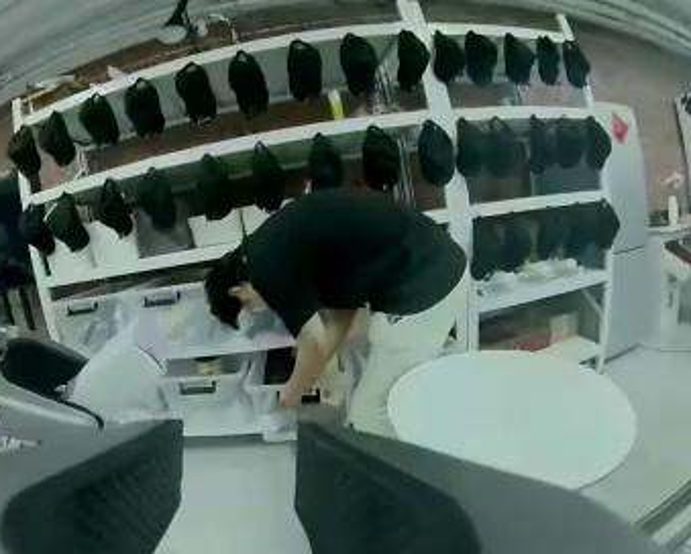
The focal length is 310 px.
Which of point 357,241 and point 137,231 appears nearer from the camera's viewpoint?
point 357,241

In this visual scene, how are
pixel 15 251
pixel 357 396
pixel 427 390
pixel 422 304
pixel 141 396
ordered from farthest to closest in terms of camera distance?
pixel 15 251, pixel 357 396, pixel 422 304, pixel 427 390, pixel 141 396

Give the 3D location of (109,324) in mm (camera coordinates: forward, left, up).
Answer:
(1126, 1068, -234)

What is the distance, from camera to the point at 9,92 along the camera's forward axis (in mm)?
1180

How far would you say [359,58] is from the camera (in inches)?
43.07

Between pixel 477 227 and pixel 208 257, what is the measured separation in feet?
3.783

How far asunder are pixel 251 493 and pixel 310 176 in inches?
52.25

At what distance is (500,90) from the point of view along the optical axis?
1874mm

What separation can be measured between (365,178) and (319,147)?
23.2cm

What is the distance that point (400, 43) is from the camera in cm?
115.4

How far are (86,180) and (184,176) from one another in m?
0.463

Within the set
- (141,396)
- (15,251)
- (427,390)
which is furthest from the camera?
(15,251)

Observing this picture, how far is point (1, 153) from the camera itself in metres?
1.317

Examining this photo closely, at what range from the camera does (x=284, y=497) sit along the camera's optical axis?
1082 mm

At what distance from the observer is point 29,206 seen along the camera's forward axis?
92.0cm

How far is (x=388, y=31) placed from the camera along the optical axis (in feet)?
3.841

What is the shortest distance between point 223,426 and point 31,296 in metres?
1.748

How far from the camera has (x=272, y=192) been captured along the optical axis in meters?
1.153

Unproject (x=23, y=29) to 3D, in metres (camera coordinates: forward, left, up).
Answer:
(1.002, 2.067, 1.835)

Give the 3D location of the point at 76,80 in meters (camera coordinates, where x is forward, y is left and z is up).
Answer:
(0.990, 1.272, 1.040)

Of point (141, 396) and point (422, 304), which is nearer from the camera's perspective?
point (141, 396)

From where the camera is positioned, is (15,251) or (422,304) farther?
(15,251)

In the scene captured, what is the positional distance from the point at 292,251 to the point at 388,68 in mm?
1422
